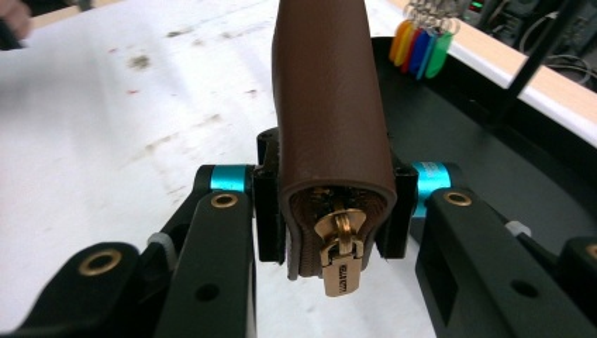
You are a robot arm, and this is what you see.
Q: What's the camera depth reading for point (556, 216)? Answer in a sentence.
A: The camera sees point (556, 216) at a depth of 233 mm.
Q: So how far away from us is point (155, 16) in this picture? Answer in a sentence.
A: Point (155, 16) appears at a camera distance of 436 mm.
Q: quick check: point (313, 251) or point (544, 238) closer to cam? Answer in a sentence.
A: In the depth comparison of point (313, 251) and point (544, 238), the closer one is point (313, 251).
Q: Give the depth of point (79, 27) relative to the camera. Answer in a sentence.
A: The distance between the lens and point (79, 27) is 426 mm.
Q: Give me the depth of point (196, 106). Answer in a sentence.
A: In this image, the depth of point (196, 106) is roughly 323 mm.
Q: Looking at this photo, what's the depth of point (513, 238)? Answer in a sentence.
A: The range from the camera to point (513, 238) is 61 mm.
